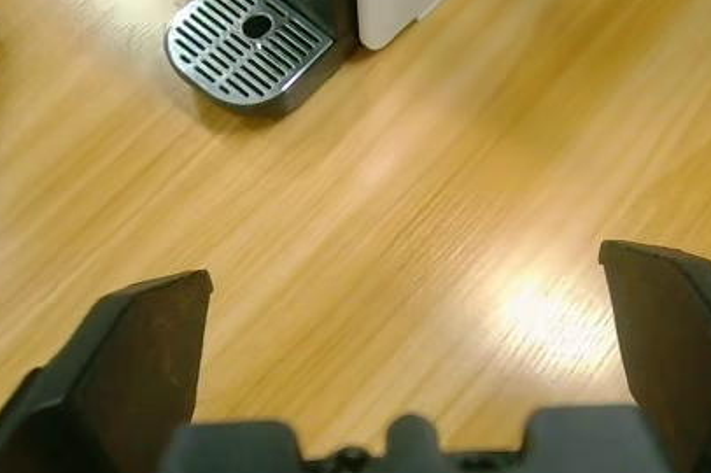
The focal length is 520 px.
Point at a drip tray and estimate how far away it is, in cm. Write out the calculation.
Location: (240, 42)
Edge pixels: (187, 3), (307, 94)
Size in the image = √((307 - 187)² + (94 - 3)²) = 151 px
Real size ≈ 8.8 cm
Depth = focal length · real size / size in the image = 520 · 8.8 / 151 = 30.3 cm
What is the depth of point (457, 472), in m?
0.052
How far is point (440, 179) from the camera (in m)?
0.320
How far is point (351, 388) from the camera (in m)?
0.288
